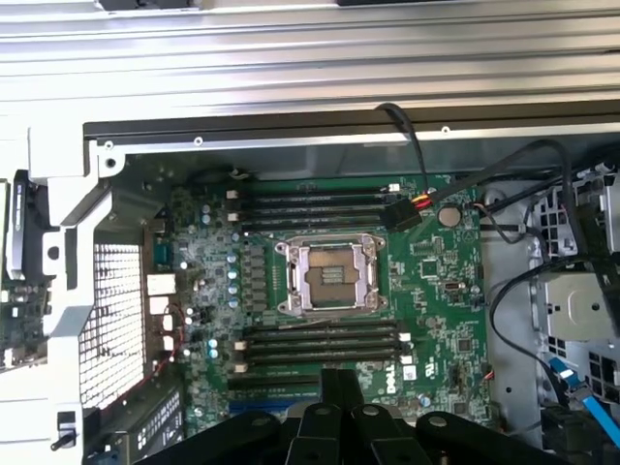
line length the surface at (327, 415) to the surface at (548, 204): 33.7 centimeters.
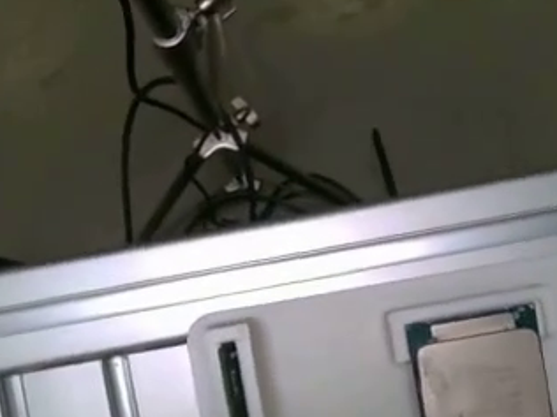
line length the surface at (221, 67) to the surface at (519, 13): 49.4 centimeters.
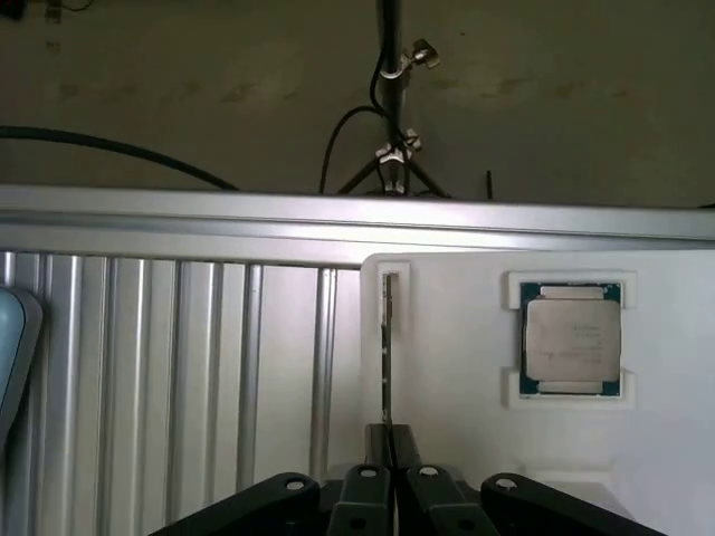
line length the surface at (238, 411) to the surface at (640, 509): 20.8 centimeters.
